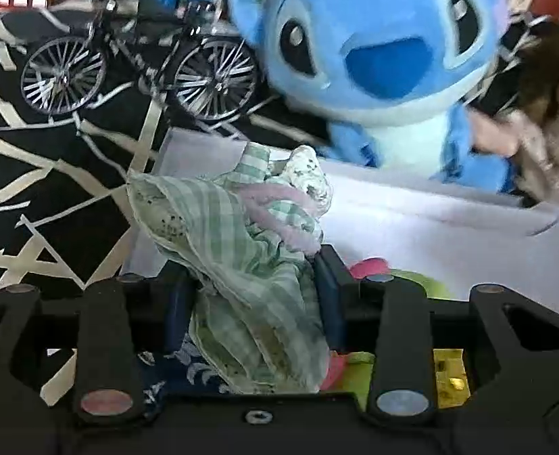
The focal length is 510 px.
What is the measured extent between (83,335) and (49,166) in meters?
0.25

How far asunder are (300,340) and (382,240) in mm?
193

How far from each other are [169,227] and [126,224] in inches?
6.25

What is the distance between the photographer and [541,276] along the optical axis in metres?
0.33

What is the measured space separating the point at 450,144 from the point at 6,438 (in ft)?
1.06

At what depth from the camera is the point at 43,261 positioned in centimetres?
24.6

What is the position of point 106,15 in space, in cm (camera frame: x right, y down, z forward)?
(-11.4, -13.6, 29.6)

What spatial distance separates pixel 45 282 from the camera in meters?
0.24

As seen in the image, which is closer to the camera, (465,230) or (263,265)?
(263,265)

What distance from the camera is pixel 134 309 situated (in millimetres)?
99

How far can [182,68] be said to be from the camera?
34.0 centimetres

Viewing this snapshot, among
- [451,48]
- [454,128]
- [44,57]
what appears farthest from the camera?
[454,128]

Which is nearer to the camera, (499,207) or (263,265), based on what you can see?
(263,265)

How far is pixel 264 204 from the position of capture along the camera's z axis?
6.06 inches

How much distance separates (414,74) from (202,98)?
0.16 meters

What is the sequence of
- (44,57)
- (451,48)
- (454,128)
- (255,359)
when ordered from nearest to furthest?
1. (255,359)
2. (451,48)
3. (44,57)
4. (454,128)

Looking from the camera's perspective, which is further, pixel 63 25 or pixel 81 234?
pixel 63 25

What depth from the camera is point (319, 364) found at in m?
0.13

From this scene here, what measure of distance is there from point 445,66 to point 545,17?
0.19m

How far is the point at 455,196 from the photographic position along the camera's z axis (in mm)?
332

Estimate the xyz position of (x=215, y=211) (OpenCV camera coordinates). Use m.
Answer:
(-0.018, -0.004, 0.141)

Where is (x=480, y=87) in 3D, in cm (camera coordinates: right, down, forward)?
(19.1, -12.5, 43.5)

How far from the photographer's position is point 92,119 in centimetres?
33.3
